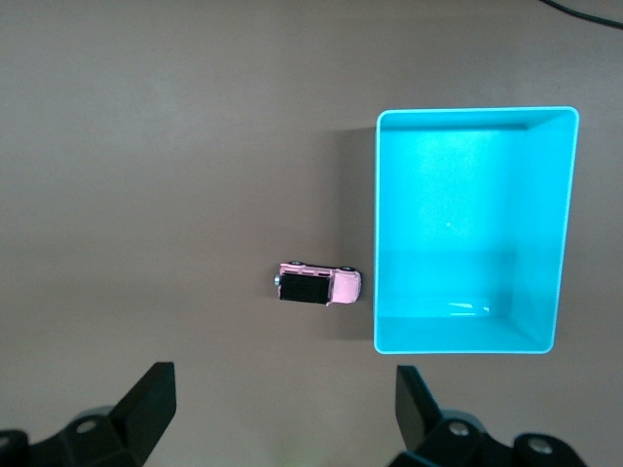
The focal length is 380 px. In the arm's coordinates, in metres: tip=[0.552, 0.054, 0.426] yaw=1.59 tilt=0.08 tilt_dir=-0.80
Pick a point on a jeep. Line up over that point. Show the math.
Jeep: pixel (318, 284)
Where the gripper would land: (319, 227)
Gap right in the image ≈ 0.000 m
Gap up in the image ≈ -0.079 m
Image right, in the arm's axes = (cos(yaw), sin(yaw)) = (cos(1.59), sin(1.59)) = (-0.019, 1.000)
Image up, in the arm's axes = (-sin(yaw), cos(yaw)) = (-1.000, -0.019)
Move = gap right × image right + gap up × image up = 0.000 × (-0.019, 1.000) + (-0.079) × (-1.000, -0.019) = (0.079, 0.002) m
Target = tip + move = (0.552, 0.054) + (0.079, 0.002) = (0.631, 0.056) m
Length of the move = √(0.079² + 0.002²) = 0.079 m
Already lined up (within 0.02 m)? 0.079 ≥ 0.02, so no
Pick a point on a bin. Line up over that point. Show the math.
Bin: pixel (555, 233)
Where the gripper would land: (319, 227)
Gap right in the image ≈ 0.303 m
Gap up in the image ≈ 0.004 m
Image right, in the arm's axes = (cos(yaw), sin(yaw)) = (cos(1.59), sin(1.59)) = (-0.019, 1.000)
Image up, in the arm's axes = (-sin(yaw), cos(yaw)) = (-1.000, -0.019)
Move = gap right × image right + gap up × image up = 0.303 × (-0.019, 1.000) + 0.004 × (-1.000, -0.019) = (-0.010, 0.303) m
Target = tip + move = (0.552, 0.054) + (-0.010, 0.303) = (0.542, 0.357) m
Length of the move = √((-0.010)² + 0.303²) = 0.303 m
Already lined up (within 0.02 m)? 0.303 ≥ 0.02, so no
